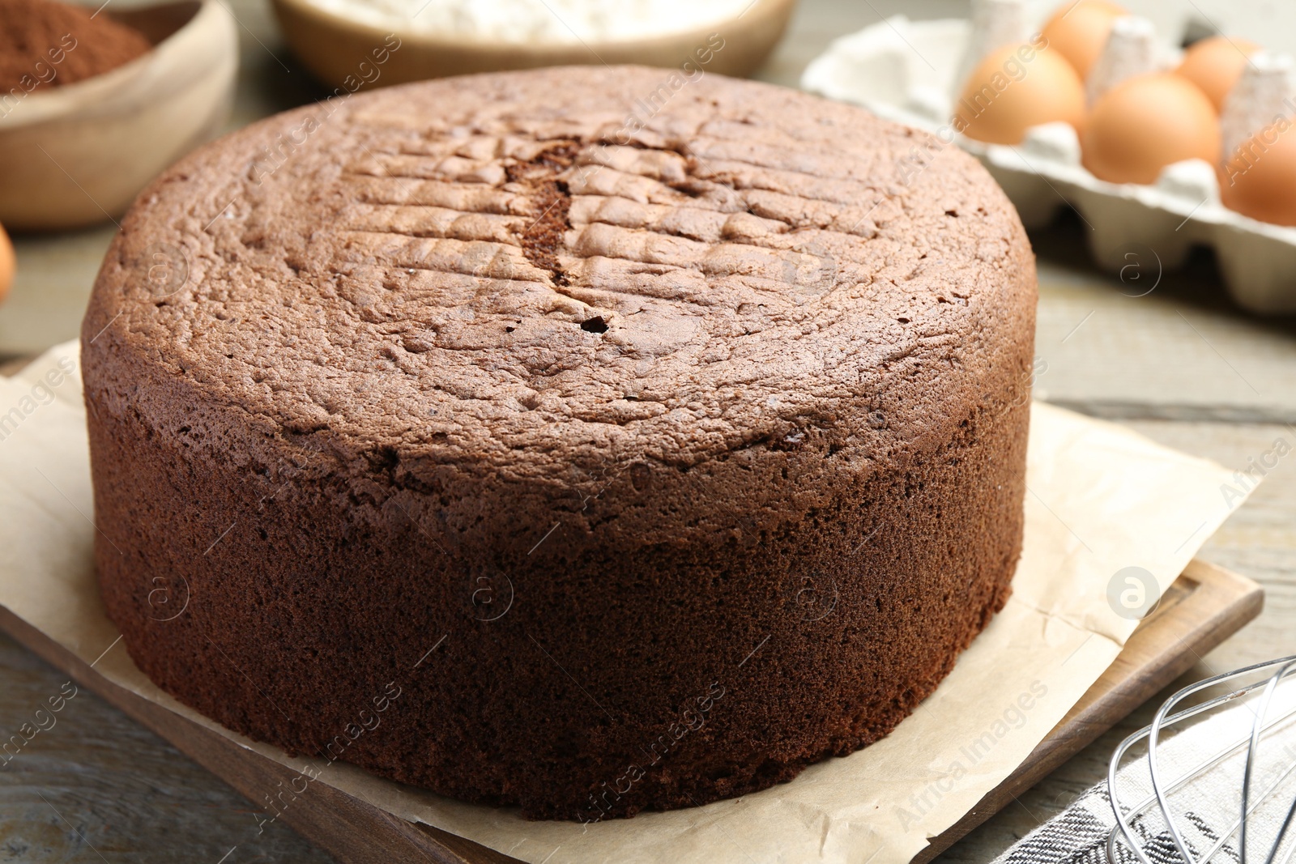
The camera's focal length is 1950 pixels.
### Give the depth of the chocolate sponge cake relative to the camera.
384 mm.

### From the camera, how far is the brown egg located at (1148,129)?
635 mm.

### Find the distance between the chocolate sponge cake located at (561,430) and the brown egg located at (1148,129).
324 mm.

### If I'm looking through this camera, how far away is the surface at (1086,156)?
657 mm.

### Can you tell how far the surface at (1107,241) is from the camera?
660 mm.

